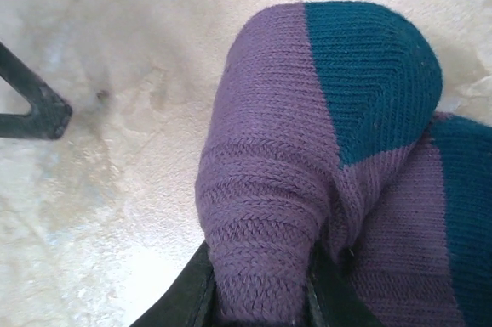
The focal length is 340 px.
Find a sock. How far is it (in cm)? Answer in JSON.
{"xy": [328, 96], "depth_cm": 8.2}
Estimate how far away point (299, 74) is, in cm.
8.2
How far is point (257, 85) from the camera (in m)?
0.082
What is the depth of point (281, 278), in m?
0.064
